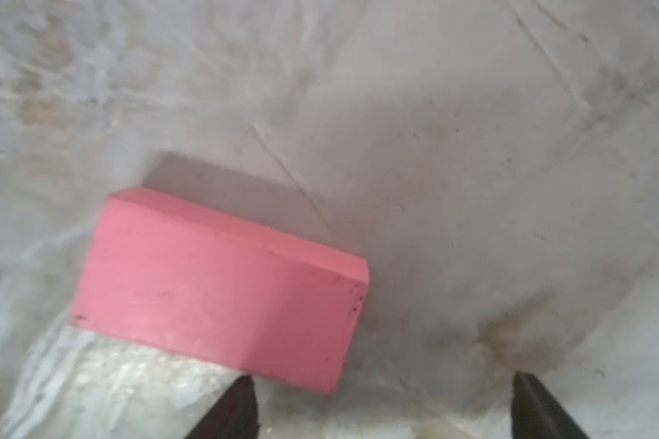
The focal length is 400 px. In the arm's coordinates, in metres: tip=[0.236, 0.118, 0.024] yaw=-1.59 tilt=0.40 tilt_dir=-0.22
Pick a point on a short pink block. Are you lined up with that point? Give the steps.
Short pink block: pixel (223, 292)
Spot straight below the gripper: (384, 364)
Offset right in the picture ≈ -0.037 m
Offset up in the picture ≈ 0.025 m
Picture right, in the arm's axes = (cos(yaw), sin(yaw)) = (cos(-1.59), sin(-1.59)) = (-0.019, -1.000)
Picture up, in the arm's axes = (-sin(yaw), cos(yaw)) = (1.000, -0.019)
Move = offset right × picture right + offset up × picture up = -0.037 × (-0.019, -1.000) + 0.025 × (1.000, -0.019) = (0.026, 0.037) m
New position = tip + move = (0.236, 0.118) + (0.026, 0.037) = (0.262, 0.155) m
Length of the move = √(0.026² + 0.037²) = 0.045 m
Lined up (within 0.02 m)? 0.045 ≥ 0.02, so no
